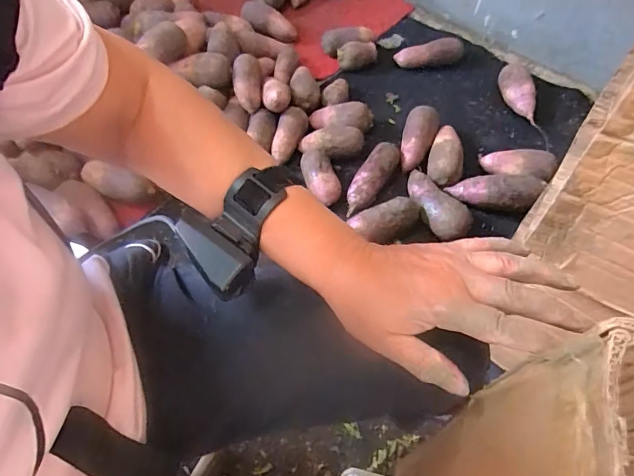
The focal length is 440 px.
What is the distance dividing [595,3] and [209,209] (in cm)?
121.1

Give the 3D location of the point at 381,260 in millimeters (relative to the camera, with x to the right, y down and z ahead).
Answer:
(44, 15, 297)

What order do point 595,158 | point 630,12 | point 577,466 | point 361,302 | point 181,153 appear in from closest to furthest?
point 577,466, point 361,302, point 181,153, point 595,158, point 630,12

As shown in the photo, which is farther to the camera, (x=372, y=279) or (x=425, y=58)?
(x=425, y=58)

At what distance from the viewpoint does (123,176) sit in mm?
879

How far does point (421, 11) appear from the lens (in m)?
1.319

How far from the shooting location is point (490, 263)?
0.937 ft

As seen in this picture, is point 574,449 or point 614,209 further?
point 614,209

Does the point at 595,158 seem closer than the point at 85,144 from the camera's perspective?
No

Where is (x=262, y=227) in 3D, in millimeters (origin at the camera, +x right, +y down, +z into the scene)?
(-38, -7, 307)

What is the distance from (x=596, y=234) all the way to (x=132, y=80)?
0.439 meters

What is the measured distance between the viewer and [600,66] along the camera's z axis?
1111mm

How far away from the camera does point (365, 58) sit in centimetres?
113.4

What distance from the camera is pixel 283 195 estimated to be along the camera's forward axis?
0.312m

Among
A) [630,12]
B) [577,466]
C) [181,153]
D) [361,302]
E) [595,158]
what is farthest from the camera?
[630,12]

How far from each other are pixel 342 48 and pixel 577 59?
0.614 m

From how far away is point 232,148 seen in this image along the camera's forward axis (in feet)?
1.054

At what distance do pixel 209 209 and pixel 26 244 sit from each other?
126 millimetres

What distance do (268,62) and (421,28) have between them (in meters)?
0.497

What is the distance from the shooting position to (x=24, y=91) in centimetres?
24.3

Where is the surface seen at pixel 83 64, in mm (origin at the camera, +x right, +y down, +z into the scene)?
(-135, -100, 256)

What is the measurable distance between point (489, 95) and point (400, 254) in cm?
97.1

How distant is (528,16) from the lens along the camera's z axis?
1.165 meters
